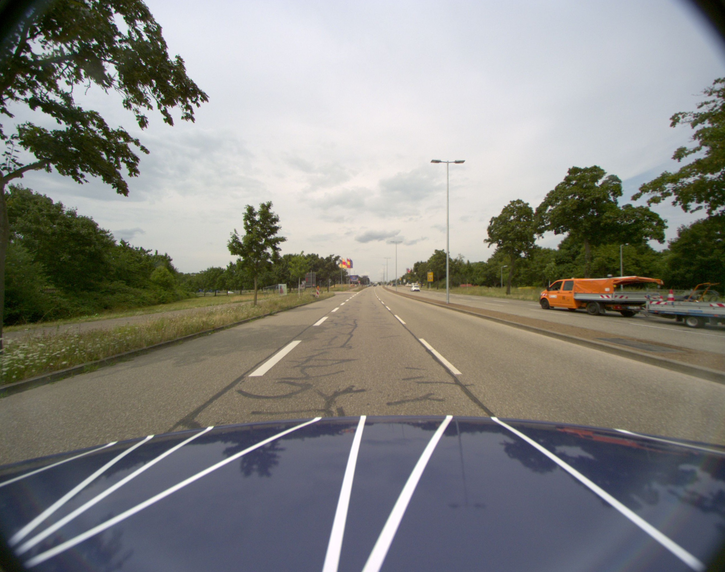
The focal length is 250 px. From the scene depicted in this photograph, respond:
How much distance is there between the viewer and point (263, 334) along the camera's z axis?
9431 mm

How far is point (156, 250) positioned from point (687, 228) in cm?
8697

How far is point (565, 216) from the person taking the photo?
2349cm

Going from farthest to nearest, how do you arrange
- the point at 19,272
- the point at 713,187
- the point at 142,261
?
the point at 142,261, the point at 19,272, the point at 713,187

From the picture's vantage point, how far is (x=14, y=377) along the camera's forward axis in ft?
14.5

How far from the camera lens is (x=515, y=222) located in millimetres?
30091

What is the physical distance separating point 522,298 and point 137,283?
56771mm

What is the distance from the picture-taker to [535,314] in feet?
44.9

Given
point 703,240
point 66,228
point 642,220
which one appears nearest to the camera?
point 642,220

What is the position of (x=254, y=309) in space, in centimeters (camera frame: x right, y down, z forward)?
(-680, 131, 1575)

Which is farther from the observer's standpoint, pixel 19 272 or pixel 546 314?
pixel 19 272

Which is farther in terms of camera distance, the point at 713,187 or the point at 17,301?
the point at 17,301

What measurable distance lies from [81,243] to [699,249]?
62787 millimetres

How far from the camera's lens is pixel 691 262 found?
91.8 ft

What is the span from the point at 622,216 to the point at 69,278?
160ft

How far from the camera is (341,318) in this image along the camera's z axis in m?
13.4

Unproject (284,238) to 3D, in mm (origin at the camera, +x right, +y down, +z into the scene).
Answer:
(-5371, -3371, 17169)

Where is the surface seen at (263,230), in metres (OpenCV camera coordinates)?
(-6.55, -3.80, 16.58)

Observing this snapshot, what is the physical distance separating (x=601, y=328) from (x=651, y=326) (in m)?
2.86

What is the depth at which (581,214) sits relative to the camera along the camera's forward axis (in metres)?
20.6

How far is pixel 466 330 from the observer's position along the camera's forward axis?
9.06 metres

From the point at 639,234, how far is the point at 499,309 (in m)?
12.9
